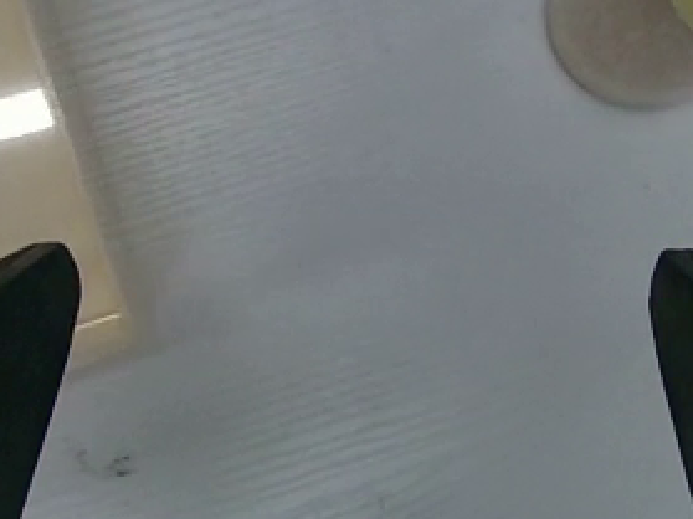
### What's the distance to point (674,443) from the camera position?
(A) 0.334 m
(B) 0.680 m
A

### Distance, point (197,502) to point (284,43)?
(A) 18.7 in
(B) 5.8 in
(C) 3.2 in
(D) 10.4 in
B

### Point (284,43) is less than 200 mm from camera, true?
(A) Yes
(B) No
B

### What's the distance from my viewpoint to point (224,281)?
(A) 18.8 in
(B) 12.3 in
B

